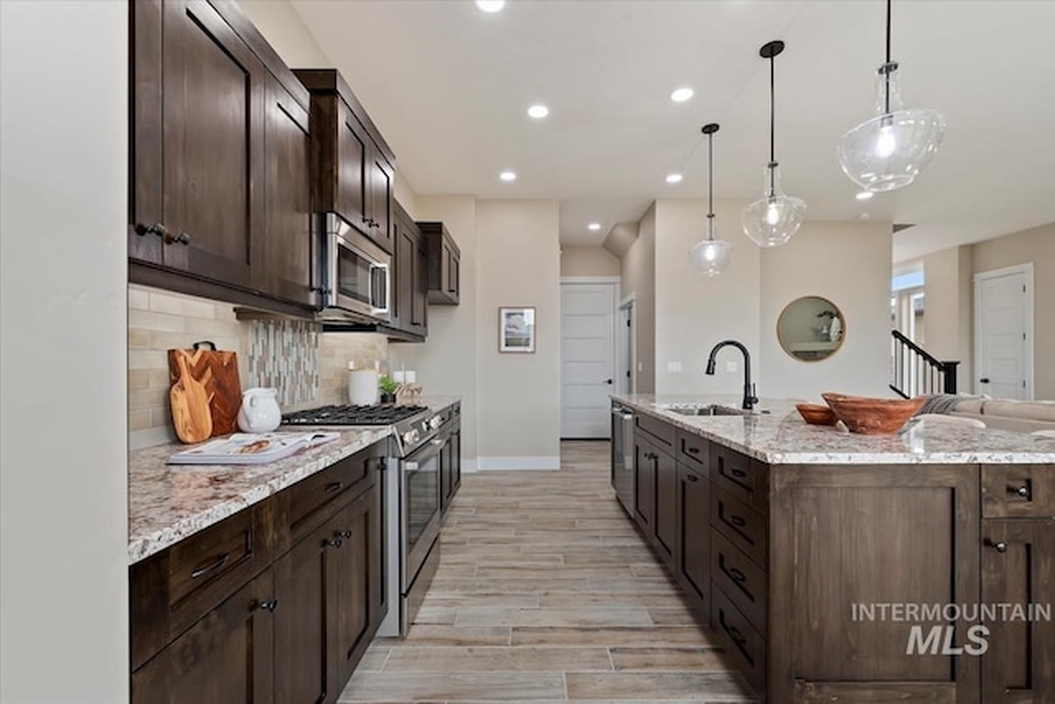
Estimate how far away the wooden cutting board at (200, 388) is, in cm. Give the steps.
Endpoints: (199, 344), (199, 443)
Real span: about 38.2 cm
Span in pixels = 443 - 344 = 99 px
Focal length: about 470 px
Depth = focal length * real span / span in pixels = 470 * 38.2 / 99 = 181.4 cm
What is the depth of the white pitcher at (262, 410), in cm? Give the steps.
Endpoints: (259, 387), (259, 433)
Real span: about 18.4 cm
Span in pixels = 433 - 387 = 46 px
Depth = focal length * real span / span in pixels = 470 * 18.4 / 46 = 188.0 cm
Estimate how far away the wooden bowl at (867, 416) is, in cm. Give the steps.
Endpoints: (822, 397), (924, 401)
Real span: about 38.8 cm
Span in pixels = sqrt((924 - 822)^2 + (401 - 397)^2) = 102 px
Depth = focal length * real span / span in pixels = 470 * 38.8 / 102 = 178.8 cm
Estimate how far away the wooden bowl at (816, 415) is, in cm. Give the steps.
Endpoints: (797, 412), (836, 416)
Real span: about 16.9 cm
Span in pixels = sqrt((836 - 797)^2 + (416 - 412)^2) = 39 px
Depth = focal length * real span / span in pixels = 470 * 16.9 / 39 = 203.7 cm
